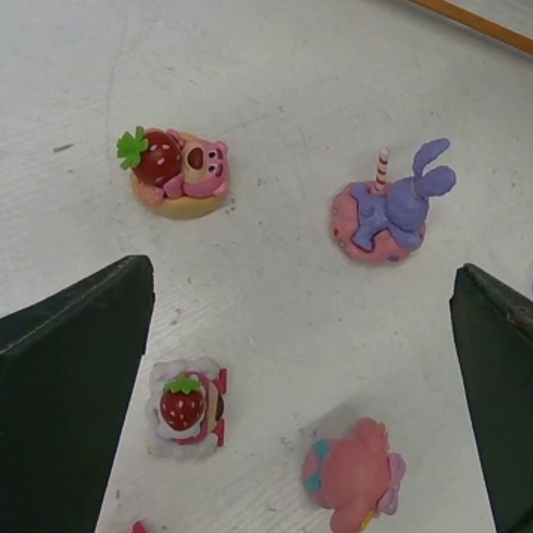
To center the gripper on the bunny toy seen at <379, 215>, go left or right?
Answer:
Right.
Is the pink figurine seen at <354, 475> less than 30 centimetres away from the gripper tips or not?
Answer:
Yes.
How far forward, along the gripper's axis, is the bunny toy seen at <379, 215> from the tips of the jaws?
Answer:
15.1 centimetres.
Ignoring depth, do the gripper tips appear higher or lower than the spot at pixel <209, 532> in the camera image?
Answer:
Higher.
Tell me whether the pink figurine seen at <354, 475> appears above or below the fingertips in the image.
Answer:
Below.
